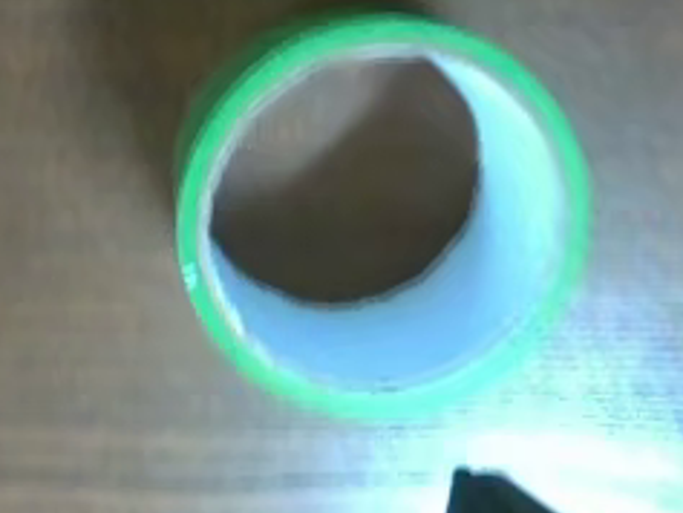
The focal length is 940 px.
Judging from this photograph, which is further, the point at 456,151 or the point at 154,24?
the point at 456,151

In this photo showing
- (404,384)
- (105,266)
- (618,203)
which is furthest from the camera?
(618,203)

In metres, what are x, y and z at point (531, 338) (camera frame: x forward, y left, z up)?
(0.226, -0.041, -0.018)

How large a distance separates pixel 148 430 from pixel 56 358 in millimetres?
34

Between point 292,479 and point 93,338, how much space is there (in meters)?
0.073

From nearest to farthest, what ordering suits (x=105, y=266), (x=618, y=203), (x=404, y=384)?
(x=404, y=384)
(x=105, y=266)
(x=618, y=203)

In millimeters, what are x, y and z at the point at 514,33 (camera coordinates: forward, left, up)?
(255, -44, 59)

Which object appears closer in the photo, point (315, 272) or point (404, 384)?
point (404, 384)

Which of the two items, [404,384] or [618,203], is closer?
[404,384]

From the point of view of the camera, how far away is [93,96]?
0.238m

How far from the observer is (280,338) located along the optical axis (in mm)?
235

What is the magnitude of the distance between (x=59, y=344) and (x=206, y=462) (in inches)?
2.20

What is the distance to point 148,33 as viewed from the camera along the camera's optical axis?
0.775ft

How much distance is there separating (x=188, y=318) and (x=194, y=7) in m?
0.086

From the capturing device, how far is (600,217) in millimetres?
276

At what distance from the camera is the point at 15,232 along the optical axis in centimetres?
24.5

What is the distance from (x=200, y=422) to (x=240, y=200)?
0.067 metres

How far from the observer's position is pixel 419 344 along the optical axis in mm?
241

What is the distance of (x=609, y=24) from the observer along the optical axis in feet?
0.851

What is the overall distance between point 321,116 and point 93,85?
0.200ft

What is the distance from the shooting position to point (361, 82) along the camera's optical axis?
9.88 inches

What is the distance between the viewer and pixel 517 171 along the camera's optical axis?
23.4 cm

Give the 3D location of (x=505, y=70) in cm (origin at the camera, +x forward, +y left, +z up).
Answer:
(20.4, -3.3, 3.9)
